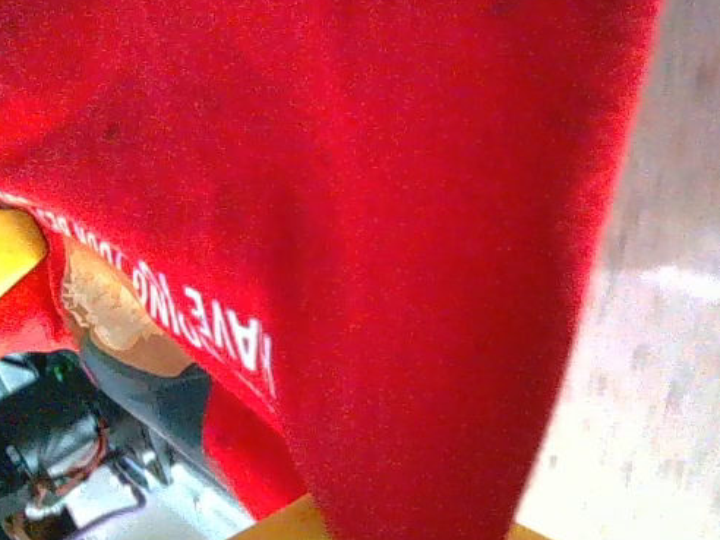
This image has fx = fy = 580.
Q: Depth reading at the surface at column 540, row 88, in centimetres?
A: 9
Q: what is distance between the surface at column 448, row 195 and the surface at column 540, row 88
Answer in centimetres.
A: 2
Q: Depth-wise, the surface at column 309, row 180 or the surface at column 545, row 126: which comes first?
A: surface at column 545, row 126
Q: Using depth, how far is the surface at column 545, row 126 from the surface at column 309, row 180, in centimetres?
A: 4
Q: Need to know if the surface at column 448, row 195 is further from the camera than the surface at column 148, row 16. (yes/no)
A: no
